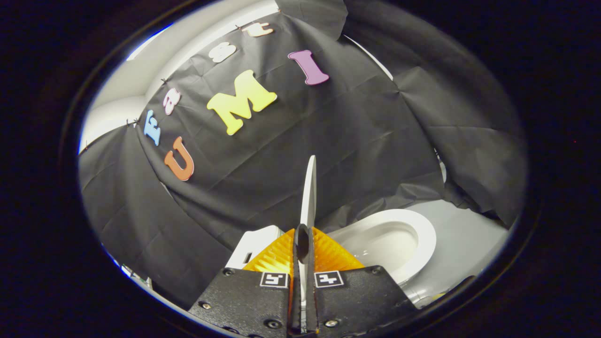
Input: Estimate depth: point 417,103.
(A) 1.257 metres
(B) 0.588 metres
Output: B
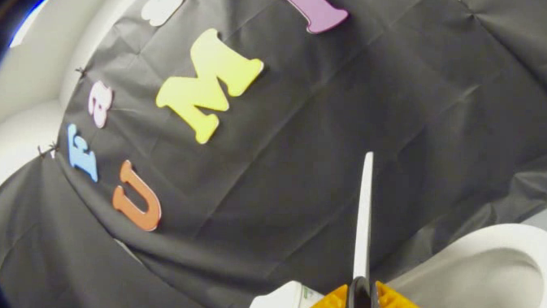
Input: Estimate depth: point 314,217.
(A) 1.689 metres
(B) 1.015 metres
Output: B
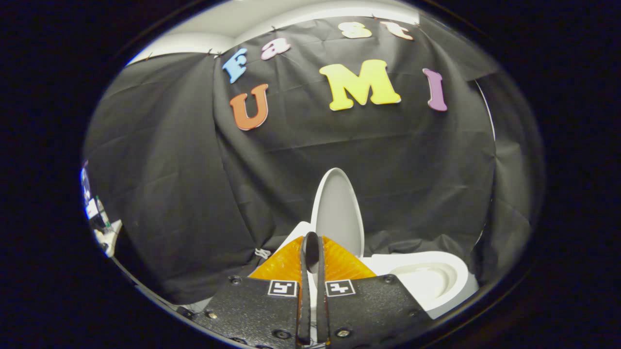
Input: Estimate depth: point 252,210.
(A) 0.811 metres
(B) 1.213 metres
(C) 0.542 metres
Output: B
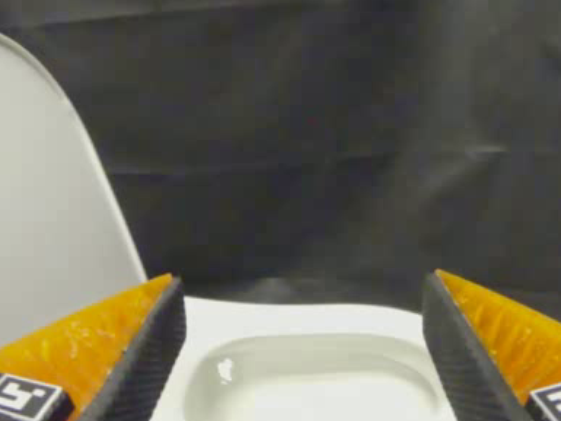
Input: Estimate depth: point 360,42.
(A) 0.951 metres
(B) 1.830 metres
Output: A
